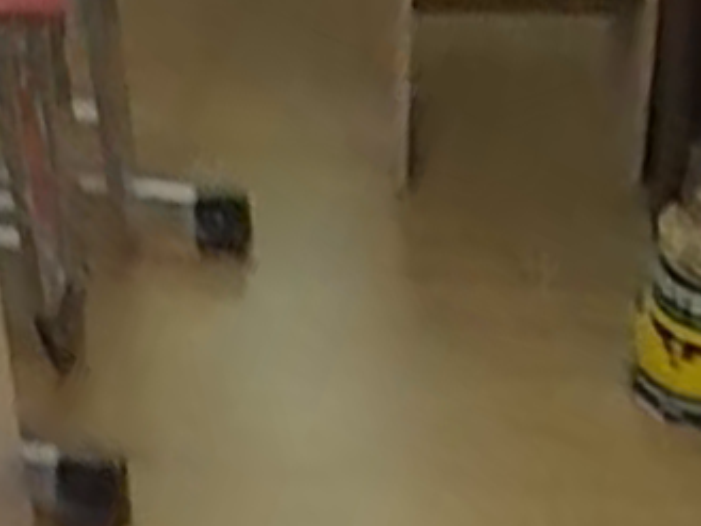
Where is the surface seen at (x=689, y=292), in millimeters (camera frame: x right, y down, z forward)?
(361, 32, 1675)

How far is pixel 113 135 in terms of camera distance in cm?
194.6

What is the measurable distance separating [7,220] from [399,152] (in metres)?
0.69

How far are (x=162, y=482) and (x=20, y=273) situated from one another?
0.41 meters

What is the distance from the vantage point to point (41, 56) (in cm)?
160.6

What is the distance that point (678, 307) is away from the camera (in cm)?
169.3

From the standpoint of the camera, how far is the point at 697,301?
1.67 meters

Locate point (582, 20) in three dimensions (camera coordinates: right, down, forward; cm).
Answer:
(34.1, -35.7, 229.0)

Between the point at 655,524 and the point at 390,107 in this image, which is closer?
the point at 655,524

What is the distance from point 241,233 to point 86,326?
0.24 metres

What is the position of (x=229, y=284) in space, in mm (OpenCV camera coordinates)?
(-155, 27, 1988)

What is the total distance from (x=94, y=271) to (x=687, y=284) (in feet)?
2.43

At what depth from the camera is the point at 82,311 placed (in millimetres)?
1905

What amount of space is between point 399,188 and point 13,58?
727mm

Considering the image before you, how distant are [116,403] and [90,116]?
0.37 meters

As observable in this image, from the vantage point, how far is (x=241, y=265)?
1.99m

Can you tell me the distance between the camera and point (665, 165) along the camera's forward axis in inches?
72.37

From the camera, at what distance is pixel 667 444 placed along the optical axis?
1.68 m

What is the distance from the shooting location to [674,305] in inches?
66.95

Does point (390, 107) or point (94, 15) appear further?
point (390, 107)
